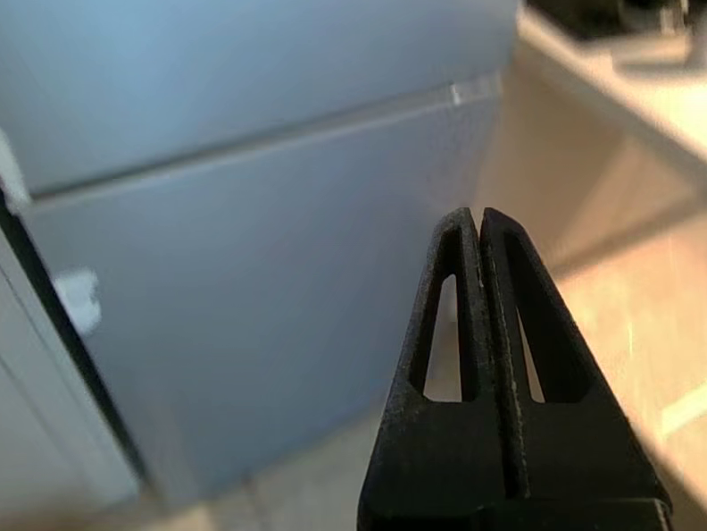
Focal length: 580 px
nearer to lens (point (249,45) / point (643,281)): point (249,45)
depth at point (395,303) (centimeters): 101.8
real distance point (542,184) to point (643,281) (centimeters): 64.7
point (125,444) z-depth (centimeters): 106.6
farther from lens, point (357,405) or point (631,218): point (631,218)
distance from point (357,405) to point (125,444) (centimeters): 43.0
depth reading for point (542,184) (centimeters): 114.9
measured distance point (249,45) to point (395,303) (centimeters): 55.8
